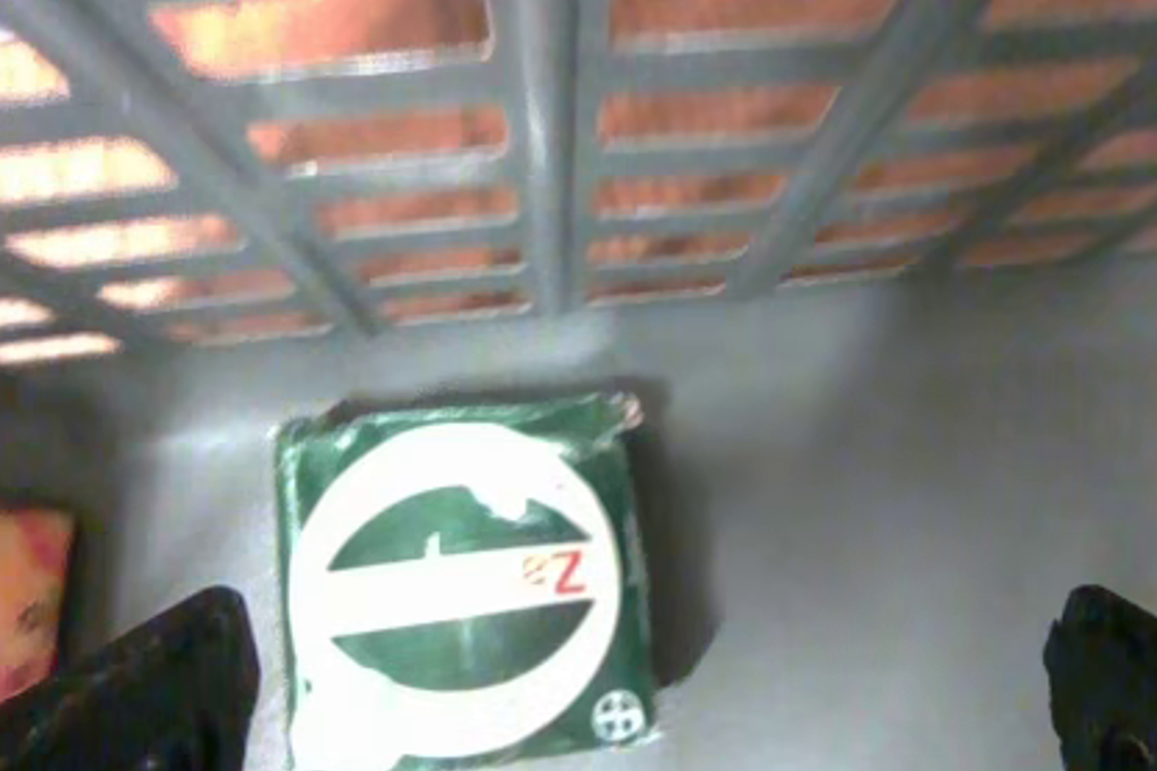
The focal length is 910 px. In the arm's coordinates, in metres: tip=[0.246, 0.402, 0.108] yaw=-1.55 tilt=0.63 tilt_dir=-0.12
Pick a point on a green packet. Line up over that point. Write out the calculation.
Green packet: at (460, 546)
Where the gripper would land: (599, 576)
Error right in the image ≈ -0.024 m
Error up in the image ≈ 0.005 m
Image right, in the arm's axes = (cos(yaw), sin(yaw)) = (cos(-1.55), sin(-1.55)) = (0.021, -1.000)
Image up, in the arm's axes = (-sin(yaw), cos(yaw)) = (1.000, 0.021)
Move = error right * image right + error up * image up = -0.024 * (0.021, -1.000) + 0.005 * (1.000, 0.021) = (0.004, 0.024) m
New position = tip + move = (0.246, 0.402) + (0.004, 0.024) = (0.250, 0.426) m
Distance to move = sqrt(0.004^2 + 0.024^2) = 0.024 m
Already lined up (within 0.02 m)? 0.024 >= 0.02, so no
